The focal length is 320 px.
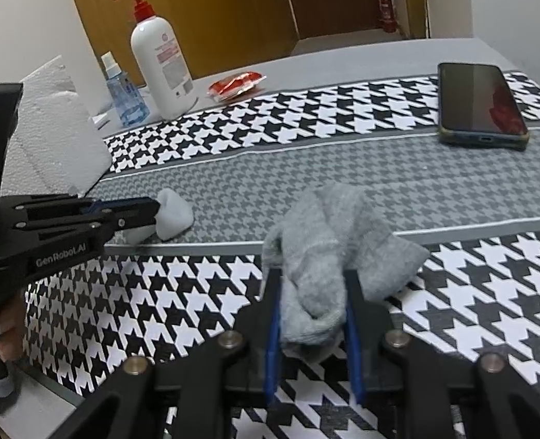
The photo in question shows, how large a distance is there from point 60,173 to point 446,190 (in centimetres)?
37.7

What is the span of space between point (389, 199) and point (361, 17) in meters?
3.810

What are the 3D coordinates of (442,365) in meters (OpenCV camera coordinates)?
(0.043, 0.039, 0.066)

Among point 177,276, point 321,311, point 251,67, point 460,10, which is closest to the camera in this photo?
point 321,311

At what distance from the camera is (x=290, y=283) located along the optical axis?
11.7 centimetres

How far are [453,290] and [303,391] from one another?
87mm

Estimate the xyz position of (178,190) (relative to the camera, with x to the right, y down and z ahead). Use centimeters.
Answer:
(-8.3, -2.5, 27.7)

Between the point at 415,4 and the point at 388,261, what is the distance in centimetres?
276.0

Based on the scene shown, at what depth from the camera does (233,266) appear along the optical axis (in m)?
0.195

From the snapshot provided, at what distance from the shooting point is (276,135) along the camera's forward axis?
294 mm

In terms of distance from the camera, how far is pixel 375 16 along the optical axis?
9.801 ft

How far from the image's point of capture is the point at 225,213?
0.233 metres

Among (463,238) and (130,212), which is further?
(130,212)

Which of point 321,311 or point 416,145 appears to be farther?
point 416,145

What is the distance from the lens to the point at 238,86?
37.7 cm

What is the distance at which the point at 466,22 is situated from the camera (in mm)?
911

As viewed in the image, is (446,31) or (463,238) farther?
(446,31)

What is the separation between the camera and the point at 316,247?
0.381 feet

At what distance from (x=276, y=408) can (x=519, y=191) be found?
192 millimetres

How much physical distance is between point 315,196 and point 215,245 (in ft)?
0.319

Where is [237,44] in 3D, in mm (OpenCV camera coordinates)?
(-245, -1148, 1863)

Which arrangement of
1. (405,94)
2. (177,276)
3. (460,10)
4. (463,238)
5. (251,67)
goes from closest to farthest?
1. (463,238)
2. (177,276)
3. (405,94)
4. (251,67)
5. (460,10)

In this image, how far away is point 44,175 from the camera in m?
0.282
